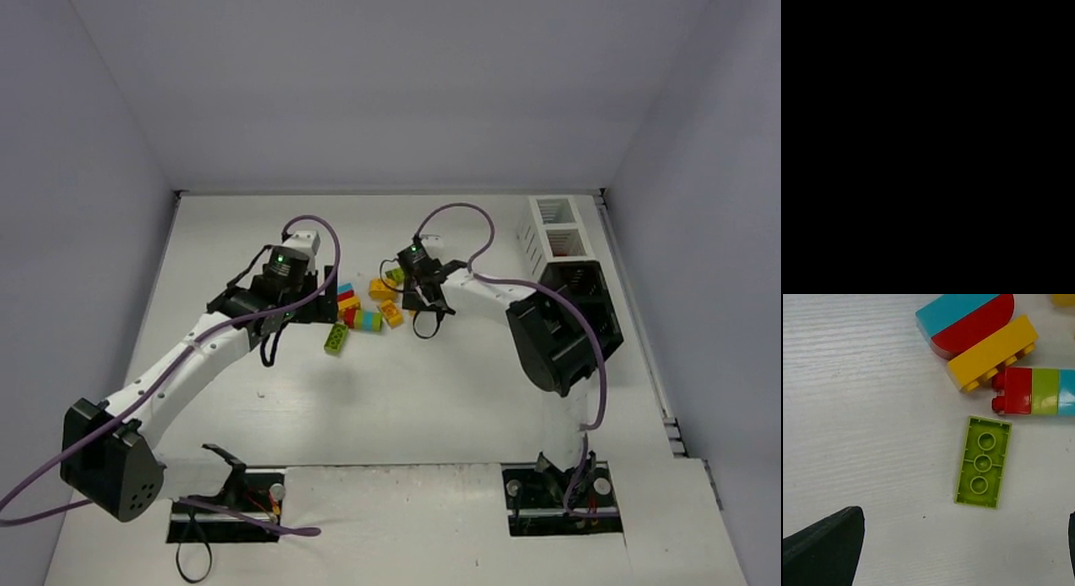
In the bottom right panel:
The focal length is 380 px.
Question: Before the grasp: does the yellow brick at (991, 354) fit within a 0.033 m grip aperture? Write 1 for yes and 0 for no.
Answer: 1

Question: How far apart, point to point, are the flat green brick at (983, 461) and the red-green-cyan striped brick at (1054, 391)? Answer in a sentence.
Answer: The distance of the flat green brick at (983, 461) from the red-green-cyan striped brick at (1054, 391) is about 0.07 m.

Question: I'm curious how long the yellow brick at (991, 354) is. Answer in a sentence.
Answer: The real-world length of the yellow brick at (991, 354) comes to approximately 0.07 m.

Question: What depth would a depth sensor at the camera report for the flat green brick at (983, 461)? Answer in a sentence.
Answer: The distance from the camera to the flat green brick at (983, 461) comes out to 0.28 m.

